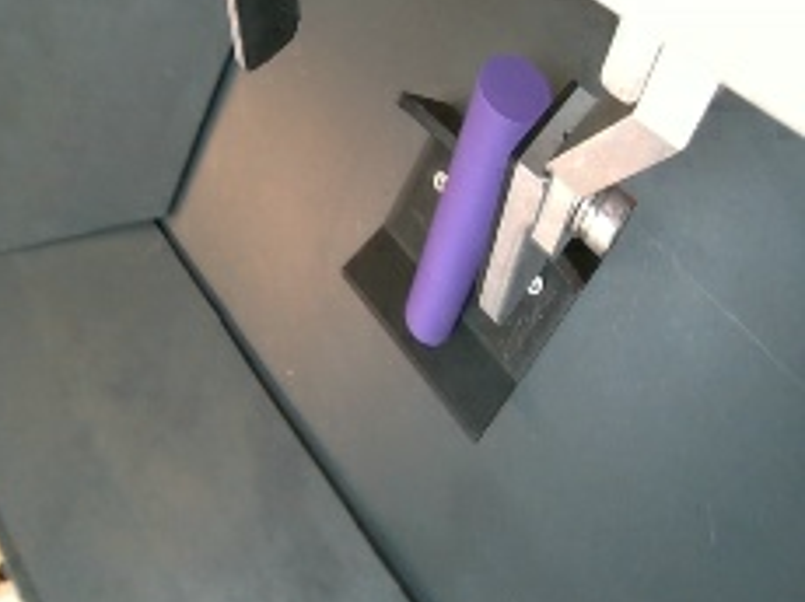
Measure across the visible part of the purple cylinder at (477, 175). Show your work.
True size ≈ 14.7 cm
Opposite edges: (412, 330), (527, 59)
Size in the image = sqrt((527 - 412)^2 + (330 - 59)^2) = 294 px
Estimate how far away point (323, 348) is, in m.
0.427
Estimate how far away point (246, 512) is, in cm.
41.4
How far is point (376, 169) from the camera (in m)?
0.390
